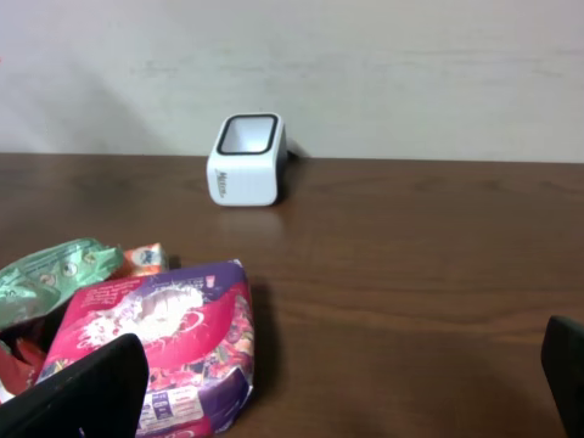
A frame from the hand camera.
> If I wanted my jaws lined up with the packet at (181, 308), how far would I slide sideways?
left by 10.2 centimeters
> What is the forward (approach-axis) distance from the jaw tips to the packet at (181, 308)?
approximately 14.2 centimeters
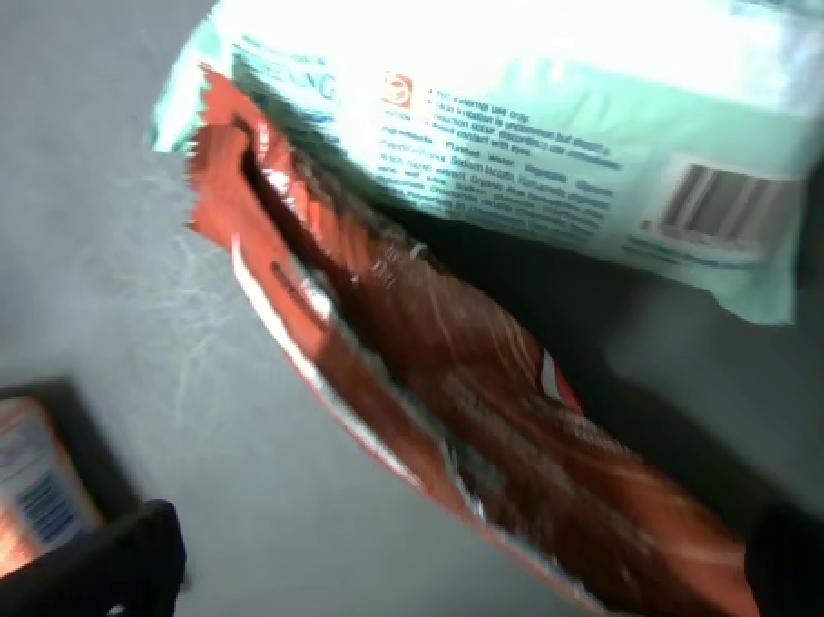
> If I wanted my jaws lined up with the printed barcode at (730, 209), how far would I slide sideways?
right by 4.5 centimeters
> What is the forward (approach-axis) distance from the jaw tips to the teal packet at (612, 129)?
approximately 2.1 centimeters
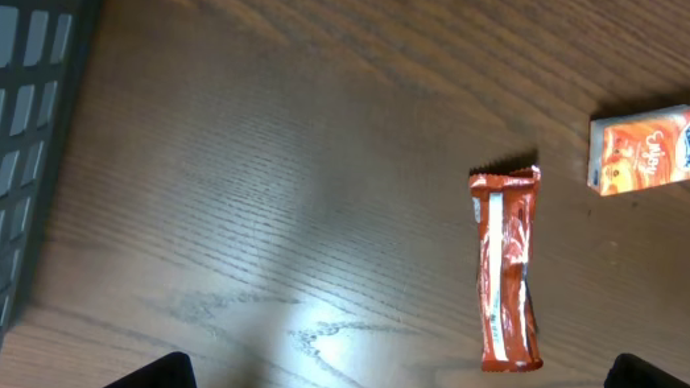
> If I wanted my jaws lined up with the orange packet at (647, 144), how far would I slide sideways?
right by 17.3 centimeters
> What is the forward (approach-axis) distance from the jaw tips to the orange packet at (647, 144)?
approximately 22.2 centimeters
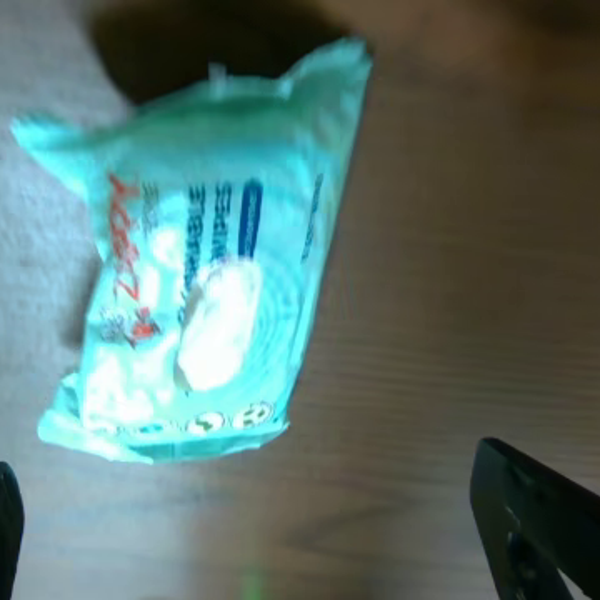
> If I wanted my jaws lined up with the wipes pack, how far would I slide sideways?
left by 0.4 centimeters
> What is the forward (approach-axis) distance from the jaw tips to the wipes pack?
approximately 3.9 centimeters
